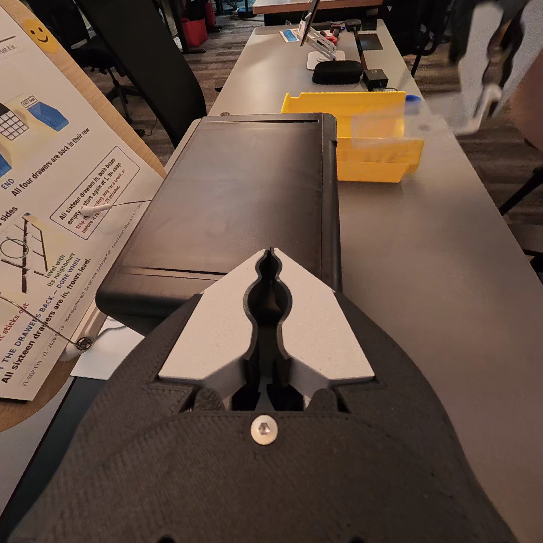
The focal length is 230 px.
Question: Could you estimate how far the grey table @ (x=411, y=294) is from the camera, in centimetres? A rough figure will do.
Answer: 37 cm

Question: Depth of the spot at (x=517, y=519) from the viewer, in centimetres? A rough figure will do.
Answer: 23 cm

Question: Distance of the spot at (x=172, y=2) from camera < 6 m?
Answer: yep

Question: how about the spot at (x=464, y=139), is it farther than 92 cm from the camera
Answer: yep

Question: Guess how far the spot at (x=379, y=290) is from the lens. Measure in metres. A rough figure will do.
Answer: 0.37 m

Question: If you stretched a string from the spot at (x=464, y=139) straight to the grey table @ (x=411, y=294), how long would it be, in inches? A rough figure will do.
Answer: 87 in

